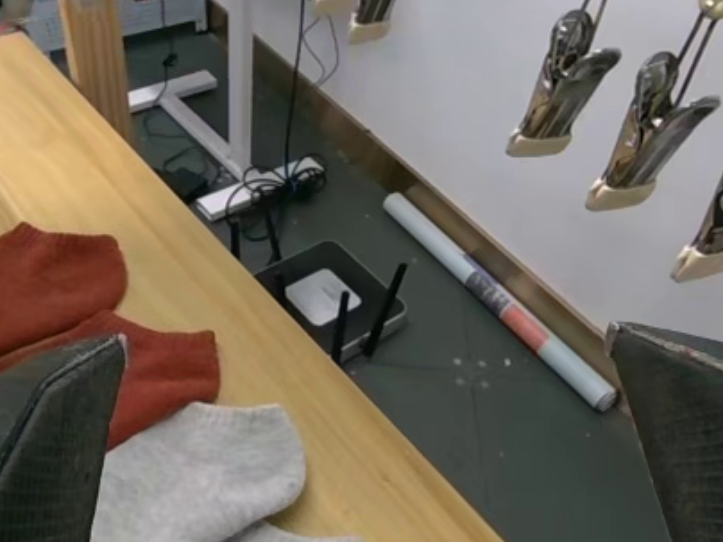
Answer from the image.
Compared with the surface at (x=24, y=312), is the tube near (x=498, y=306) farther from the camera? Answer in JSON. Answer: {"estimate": true}
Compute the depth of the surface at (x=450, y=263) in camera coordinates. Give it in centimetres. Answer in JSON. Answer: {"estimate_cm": 136}
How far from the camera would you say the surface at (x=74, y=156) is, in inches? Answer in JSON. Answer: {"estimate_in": 20}
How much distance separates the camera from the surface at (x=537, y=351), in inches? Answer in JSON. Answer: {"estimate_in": 49}
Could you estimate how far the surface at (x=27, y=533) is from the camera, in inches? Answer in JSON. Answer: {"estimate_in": 3}
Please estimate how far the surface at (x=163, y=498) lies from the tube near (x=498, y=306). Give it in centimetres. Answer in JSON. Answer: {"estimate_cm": 103}
